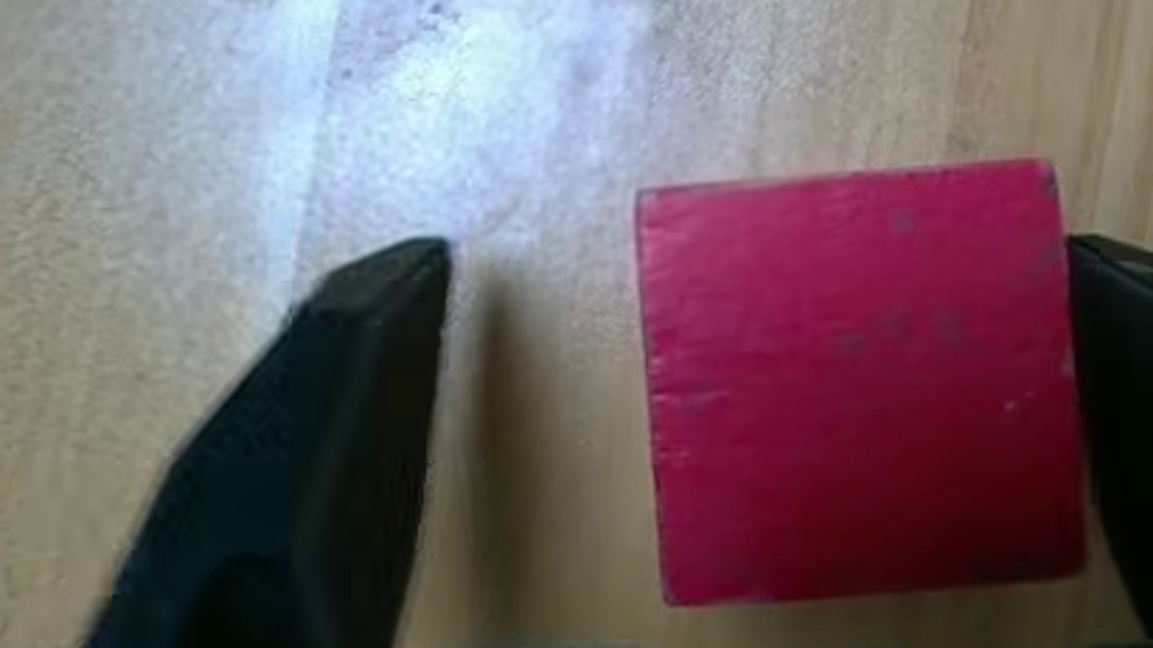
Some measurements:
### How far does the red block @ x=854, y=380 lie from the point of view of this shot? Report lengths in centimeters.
Approx. 10.0 cm.

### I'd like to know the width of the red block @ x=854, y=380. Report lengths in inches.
Approx. 1.5 in.

